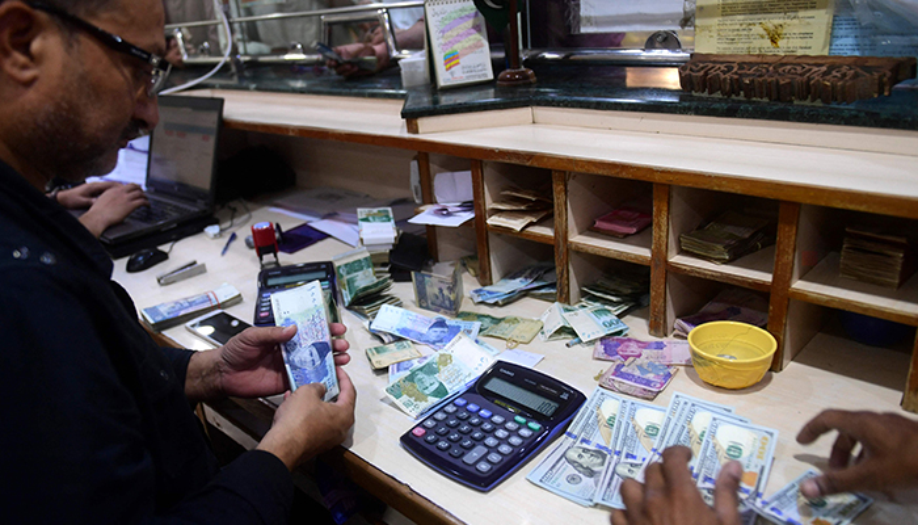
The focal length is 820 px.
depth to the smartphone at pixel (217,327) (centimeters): 122.8
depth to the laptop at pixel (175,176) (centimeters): 177.4
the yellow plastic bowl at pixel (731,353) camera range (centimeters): 100.9
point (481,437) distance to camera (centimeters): 92.3
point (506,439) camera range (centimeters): 91.8
